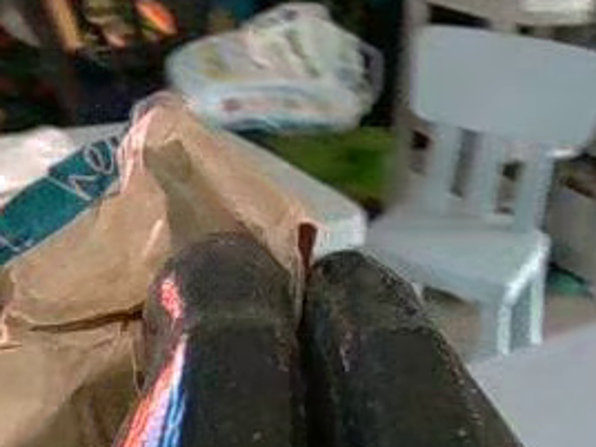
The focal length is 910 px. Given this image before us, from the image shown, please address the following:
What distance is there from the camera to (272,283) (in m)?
0.081

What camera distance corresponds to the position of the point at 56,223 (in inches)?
5.13

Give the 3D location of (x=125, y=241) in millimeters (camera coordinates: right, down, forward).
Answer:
(-22, 2, 113)

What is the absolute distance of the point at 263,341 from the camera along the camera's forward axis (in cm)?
7.0

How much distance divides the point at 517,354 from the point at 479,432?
36.9 centimetres

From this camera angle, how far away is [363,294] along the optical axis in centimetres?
8.4

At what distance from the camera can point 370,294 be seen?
84 mm

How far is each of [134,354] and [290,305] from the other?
34mm

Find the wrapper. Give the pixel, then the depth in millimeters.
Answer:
(63, 321), 111 millimeters

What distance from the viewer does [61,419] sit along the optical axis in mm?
105

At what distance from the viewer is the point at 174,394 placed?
64 mm

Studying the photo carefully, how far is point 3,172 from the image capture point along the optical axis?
1196 mm

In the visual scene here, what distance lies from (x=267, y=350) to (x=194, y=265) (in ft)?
0.052

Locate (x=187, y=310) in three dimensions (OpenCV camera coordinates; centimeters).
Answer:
(-0.9, 0.7, 7.4)
